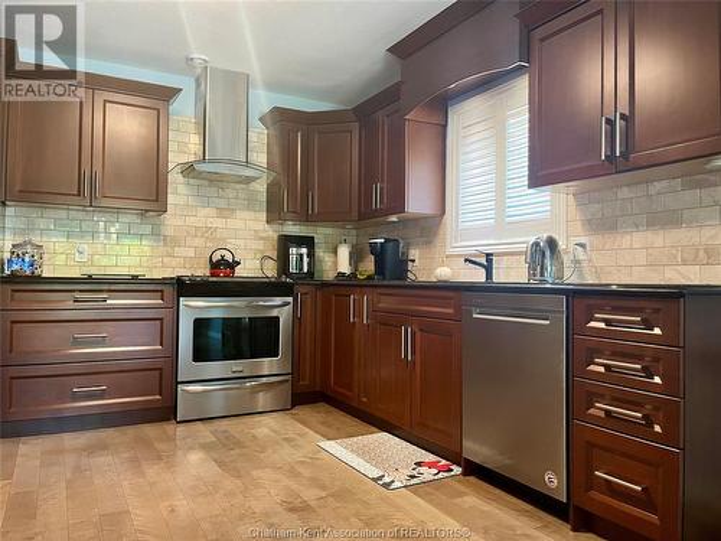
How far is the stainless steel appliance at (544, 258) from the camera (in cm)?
274.0
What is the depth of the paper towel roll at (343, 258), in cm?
465.6
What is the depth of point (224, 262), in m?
4.254
